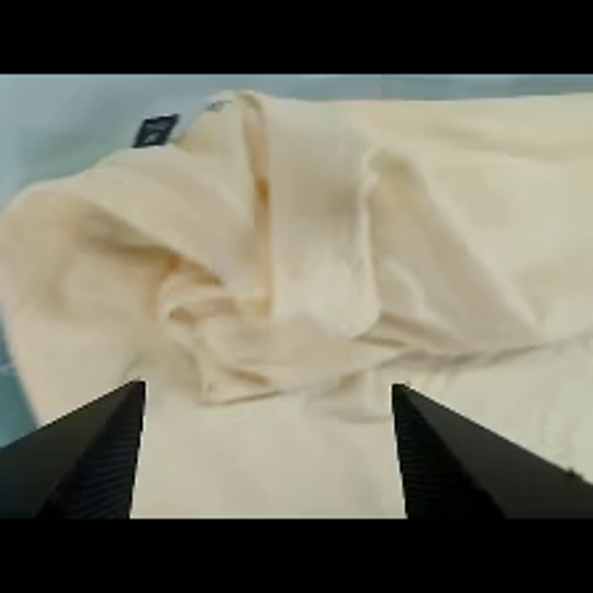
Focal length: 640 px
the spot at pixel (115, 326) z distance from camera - 26 cm
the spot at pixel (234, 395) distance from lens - 29 cm
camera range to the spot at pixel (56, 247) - 24 cm
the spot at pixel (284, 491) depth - 32 cm
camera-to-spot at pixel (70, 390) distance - 25 cm
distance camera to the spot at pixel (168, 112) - 25 cm
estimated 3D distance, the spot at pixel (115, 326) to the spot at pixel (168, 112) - 9 cm
